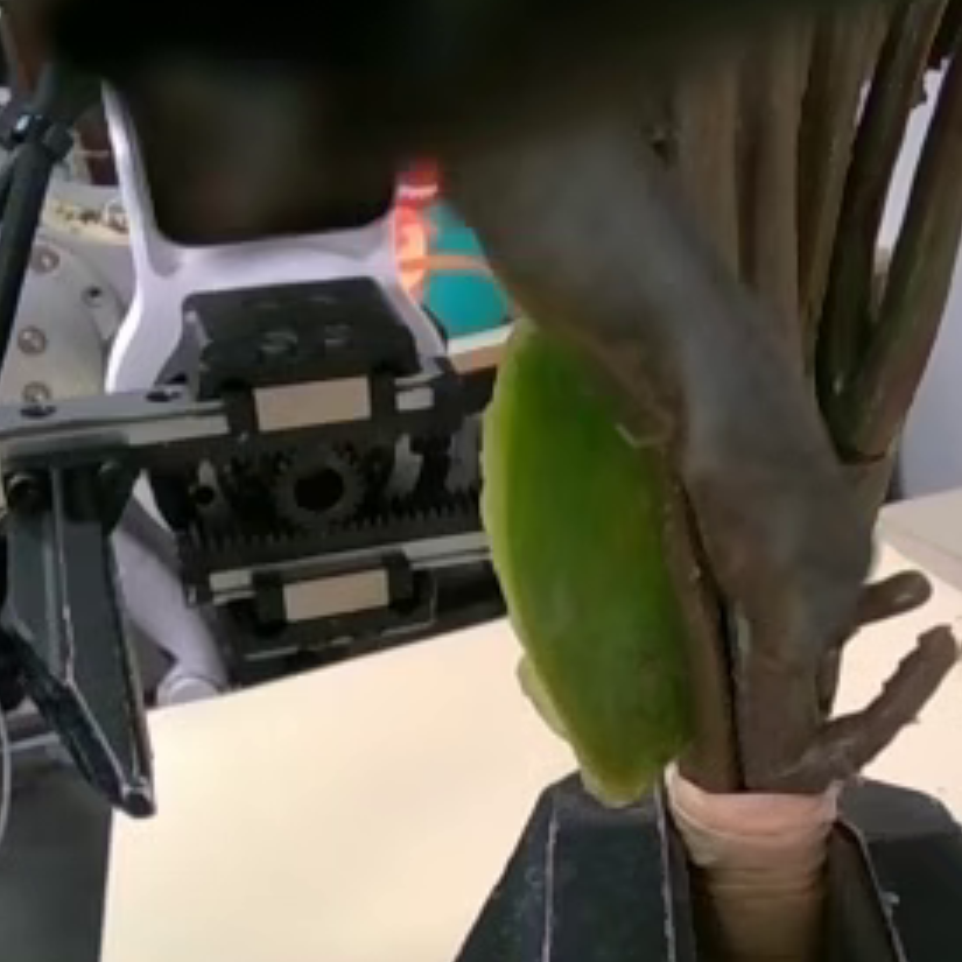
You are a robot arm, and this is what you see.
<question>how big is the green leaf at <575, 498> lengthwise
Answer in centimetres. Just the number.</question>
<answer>2.5</answer>
